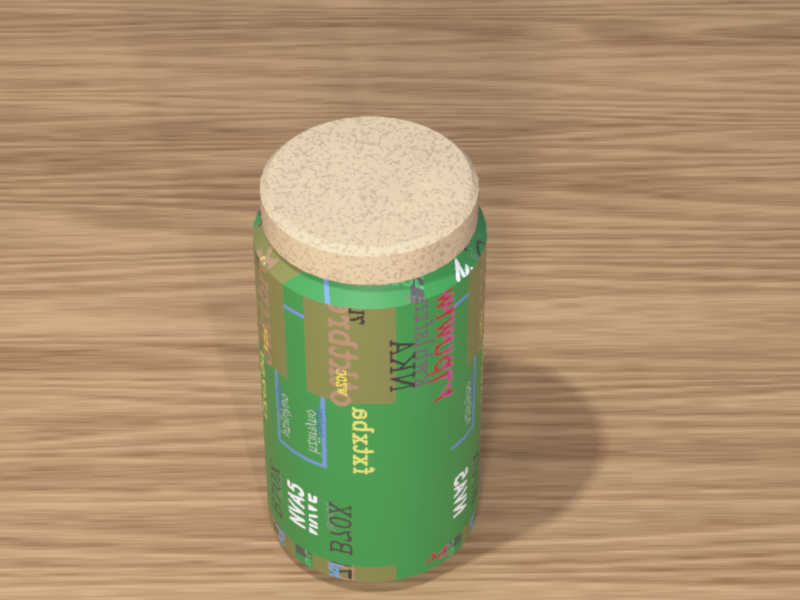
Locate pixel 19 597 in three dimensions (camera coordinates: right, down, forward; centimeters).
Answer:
(-12.6, 9.9, 76.9)

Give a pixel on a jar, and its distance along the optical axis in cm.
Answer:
[371,346], 69.5 cm

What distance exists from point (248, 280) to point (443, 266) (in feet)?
0.681

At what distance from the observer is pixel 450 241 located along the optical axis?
2.245ft

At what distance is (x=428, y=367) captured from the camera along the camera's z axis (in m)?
0.707

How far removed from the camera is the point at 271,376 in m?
0.728

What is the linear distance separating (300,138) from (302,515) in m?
0.128

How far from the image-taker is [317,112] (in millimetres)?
964

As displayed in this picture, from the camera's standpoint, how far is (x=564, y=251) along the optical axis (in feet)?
2.949

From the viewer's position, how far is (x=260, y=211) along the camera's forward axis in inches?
28.17

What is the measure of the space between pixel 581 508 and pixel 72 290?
21.8cm

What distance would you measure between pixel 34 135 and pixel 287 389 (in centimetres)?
27.5

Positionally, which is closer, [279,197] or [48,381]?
[279,197]

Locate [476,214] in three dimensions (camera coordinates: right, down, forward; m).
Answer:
(0.023, -0.026, 0.698)

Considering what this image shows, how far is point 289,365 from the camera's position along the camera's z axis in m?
0.713

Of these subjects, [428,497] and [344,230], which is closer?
[344,230]

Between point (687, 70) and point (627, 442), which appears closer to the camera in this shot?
point (627, 442)

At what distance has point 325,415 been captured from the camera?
0.718m
